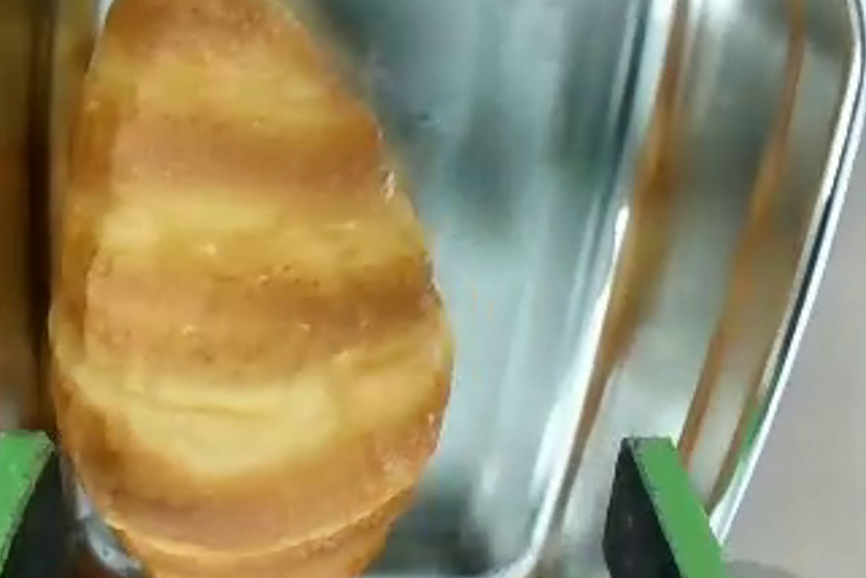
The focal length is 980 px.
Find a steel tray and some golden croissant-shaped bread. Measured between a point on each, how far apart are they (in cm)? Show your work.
Steel tray: pixel (602, 20), depth ≈ 16.5 cm
Golden croissant-shaped bread: pixel (249, 325), depth ≈ 14.0 cm
Difference across the image ≈ 7.6 cm
Depth difference = 16.5 - 14.0 = 2.5 cm
Distance = √(difference across the image² + depth difference²) = √(7.6² + 2.5²) = 8.0 cm
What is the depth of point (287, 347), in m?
0.141
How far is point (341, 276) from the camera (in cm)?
14.3
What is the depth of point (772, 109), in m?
0.136
